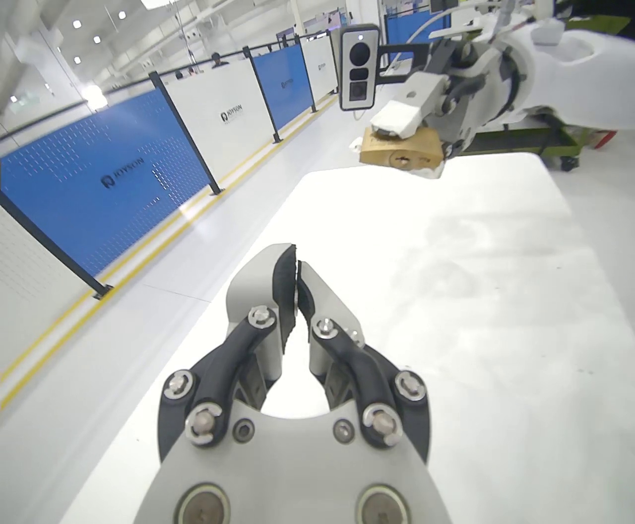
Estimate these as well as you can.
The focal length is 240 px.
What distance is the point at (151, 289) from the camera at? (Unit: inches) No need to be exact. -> 65
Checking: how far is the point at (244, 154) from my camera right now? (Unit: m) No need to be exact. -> 2.94
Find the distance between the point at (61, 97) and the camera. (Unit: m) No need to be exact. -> 3.35
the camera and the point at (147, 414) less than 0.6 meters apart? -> yes
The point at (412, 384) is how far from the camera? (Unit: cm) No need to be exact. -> 7
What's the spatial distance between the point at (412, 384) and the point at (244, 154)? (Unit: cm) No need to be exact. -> 328
